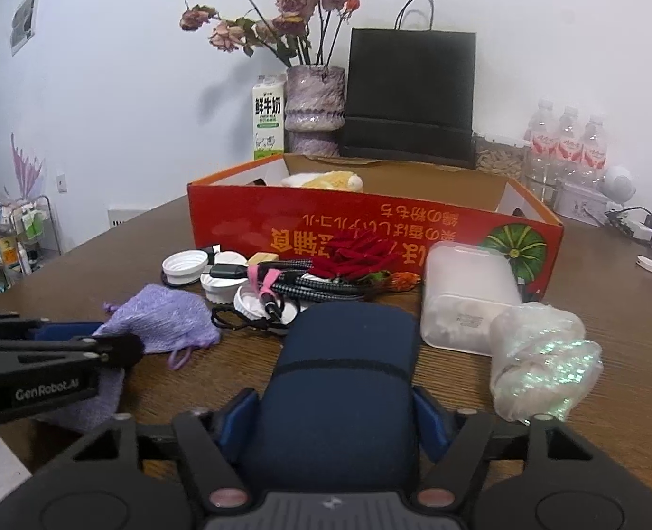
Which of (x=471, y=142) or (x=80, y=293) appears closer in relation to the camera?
(x=80, y=293)

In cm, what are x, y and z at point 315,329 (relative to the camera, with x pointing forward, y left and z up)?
(15.4, 0.5, -2.8)

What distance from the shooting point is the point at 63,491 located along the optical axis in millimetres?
41

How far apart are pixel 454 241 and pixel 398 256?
46mm

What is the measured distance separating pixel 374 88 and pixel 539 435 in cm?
68.6

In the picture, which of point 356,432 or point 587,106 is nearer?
point 356,432

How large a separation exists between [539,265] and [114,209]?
1.373m

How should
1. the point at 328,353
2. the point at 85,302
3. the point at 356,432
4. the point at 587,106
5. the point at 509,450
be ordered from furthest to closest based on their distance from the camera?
the point at 587,106 → the point at 85,302 → the point at 328,353 → the point at 356,432 → the point at 509,450

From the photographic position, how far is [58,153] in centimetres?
120.2

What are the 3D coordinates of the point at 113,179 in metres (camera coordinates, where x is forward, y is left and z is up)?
(1.128, 0.790, 0.345)

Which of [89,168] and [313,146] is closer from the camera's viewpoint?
[313,146]

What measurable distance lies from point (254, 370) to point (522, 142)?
0.626m

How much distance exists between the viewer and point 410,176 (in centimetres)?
46.0

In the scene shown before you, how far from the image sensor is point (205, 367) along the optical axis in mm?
192

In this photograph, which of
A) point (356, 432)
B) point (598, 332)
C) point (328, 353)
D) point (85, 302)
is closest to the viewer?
point (356, 432)

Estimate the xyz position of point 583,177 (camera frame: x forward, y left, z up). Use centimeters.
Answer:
(57.1, -52.5, 20.1)

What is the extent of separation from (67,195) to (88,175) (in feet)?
0.761

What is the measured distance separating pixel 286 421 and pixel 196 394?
8.5cm

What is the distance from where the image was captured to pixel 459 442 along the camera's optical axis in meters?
0.071

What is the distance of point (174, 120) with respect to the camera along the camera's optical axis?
0.944 metres

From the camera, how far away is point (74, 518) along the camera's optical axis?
0.116 feet

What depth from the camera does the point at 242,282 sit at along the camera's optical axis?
23.3 centimetres

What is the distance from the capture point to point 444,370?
18.9cm
